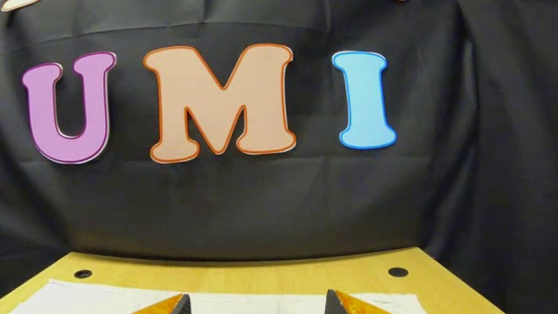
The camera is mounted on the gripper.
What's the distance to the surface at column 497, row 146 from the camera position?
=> 0.655 m
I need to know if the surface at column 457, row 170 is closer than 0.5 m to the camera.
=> Nope
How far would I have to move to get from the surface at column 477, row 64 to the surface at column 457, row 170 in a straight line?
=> 0.383 m
